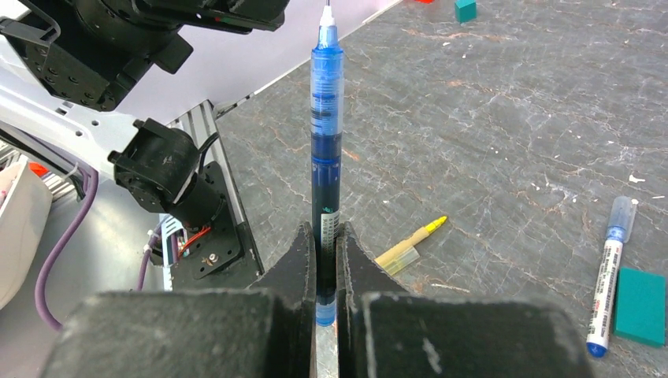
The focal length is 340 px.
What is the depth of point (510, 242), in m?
0.307
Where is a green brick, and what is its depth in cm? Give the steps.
Position in the image: (641, 287)
Edges: (638, 342), (644, 273)
Span in pixels = sqrt((644 - 638)^2 + (342 - 273)^2) = 69 px
Physical span ≈ 5.0 cm
Depth = focal length * physical span / span in pixels = 340 * 5.0 / 69 = 24.6 cm
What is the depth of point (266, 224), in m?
0.433
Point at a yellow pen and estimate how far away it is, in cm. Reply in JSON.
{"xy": [399, 255], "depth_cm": 33.2}
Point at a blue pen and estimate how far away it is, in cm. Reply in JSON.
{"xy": [622, 214], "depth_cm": 27.9}
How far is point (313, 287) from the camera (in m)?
0.080
